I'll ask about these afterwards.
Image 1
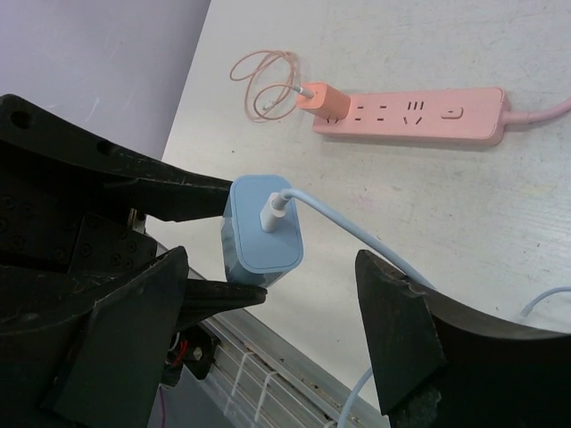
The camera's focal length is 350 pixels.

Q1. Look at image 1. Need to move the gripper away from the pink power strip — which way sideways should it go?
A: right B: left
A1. B

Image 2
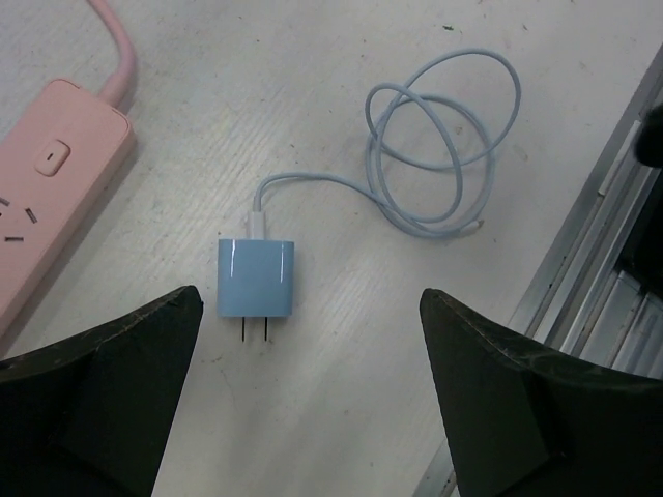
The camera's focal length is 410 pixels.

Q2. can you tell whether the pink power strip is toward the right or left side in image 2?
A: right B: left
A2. B

